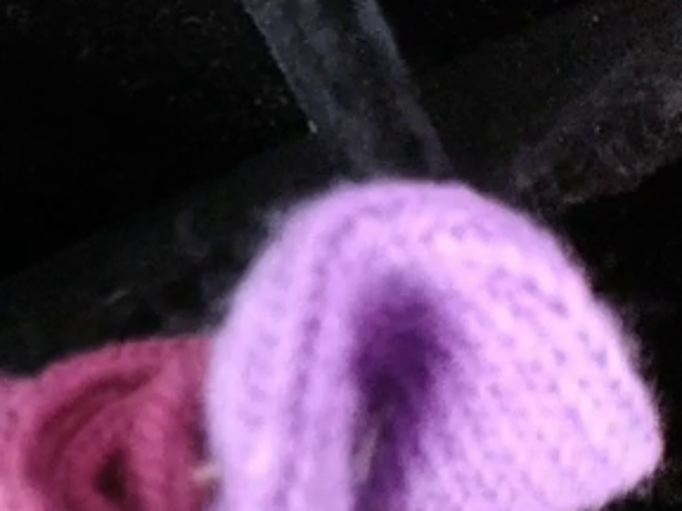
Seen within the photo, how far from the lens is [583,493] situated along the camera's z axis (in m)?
0.04

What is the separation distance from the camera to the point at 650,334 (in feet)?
0.38

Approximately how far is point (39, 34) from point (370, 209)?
0.07 m

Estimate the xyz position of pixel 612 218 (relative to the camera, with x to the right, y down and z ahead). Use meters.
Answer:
(0.038, -0.005, 0.108)

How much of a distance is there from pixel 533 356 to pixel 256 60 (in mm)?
65

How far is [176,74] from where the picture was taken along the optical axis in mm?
94

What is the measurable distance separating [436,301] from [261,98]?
6.1cm

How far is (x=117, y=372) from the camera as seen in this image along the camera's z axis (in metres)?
0.05

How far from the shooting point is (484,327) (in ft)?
0.13

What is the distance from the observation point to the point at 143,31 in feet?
0.30

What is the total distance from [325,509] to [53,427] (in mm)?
18

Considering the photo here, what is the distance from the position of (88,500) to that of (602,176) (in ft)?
0.12

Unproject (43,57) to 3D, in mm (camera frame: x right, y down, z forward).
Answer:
(-35, -24, 91)

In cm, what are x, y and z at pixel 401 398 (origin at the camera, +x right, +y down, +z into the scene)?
(0.3, 0.8, 4.4)

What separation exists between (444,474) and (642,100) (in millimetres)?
28

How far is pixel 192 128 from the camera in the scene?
9.6cm

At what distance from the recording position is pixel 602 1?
0.314 ft

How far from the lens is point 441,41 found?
0.10 meters
